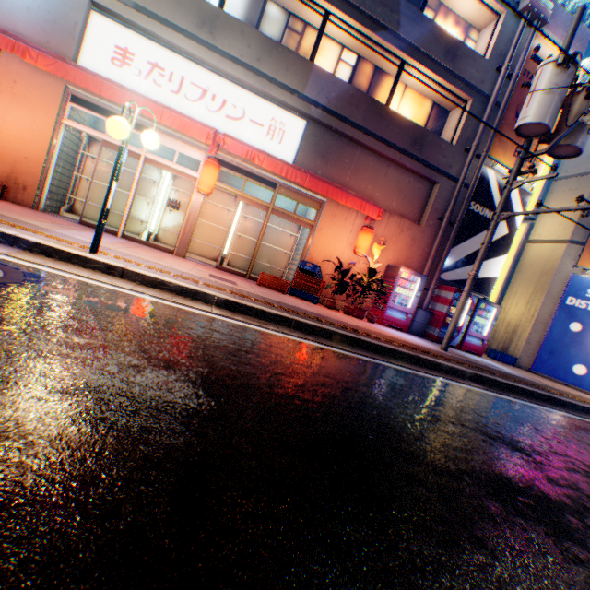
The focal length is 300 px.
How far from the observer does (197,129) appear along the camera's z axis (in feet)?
24.5

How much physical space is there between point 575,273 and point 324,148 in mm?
11509

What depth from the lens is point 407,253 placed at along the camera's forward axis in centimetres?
1067

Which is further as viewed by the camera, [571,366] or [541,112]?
[571,366]

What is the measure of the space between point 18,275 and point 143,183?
26.0 ft

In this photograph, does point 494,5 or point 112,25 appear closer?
point 112,25

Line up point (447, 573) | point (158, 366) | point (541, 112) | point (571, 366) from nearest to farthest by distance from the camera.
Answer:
point (447, 573) < point (158, 366) < point (541, 112) < point (571, 366)

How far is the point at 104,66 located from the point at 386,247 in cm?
968

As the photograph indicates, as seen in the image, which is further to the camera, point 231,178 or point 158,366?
point 231,178

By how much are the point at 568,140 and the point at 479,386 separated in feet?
22.4

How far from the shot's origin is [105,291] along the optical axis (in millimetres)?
3600

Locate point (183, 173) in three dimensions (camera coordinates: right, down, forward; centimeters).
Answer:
(-324, -354, 862)

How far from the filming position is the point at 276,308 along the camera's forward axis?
5578 millimetres

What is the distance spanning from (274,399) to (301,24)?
11.9 meters

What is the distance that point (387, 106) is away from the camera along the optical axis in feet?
32.0

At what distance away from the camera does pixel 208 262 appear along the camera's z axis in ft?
33.9

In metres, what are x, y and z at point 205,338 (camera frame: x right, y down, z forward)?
(-0.97, 0.47, 3.18)

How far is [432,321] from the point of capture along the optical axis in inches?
426

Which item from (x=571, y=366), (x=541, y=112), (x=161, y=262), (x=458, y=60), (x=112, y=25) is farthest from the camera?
(x=571, y=366)

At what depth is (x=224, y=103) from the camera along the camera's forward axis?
859cm

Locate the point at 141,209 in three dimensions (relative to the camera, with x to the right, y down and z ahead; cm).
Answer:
(-519, -289, 998)

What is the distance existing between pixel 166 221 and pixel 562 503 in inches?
437

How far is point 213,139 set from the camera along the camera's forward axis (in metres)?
7.59
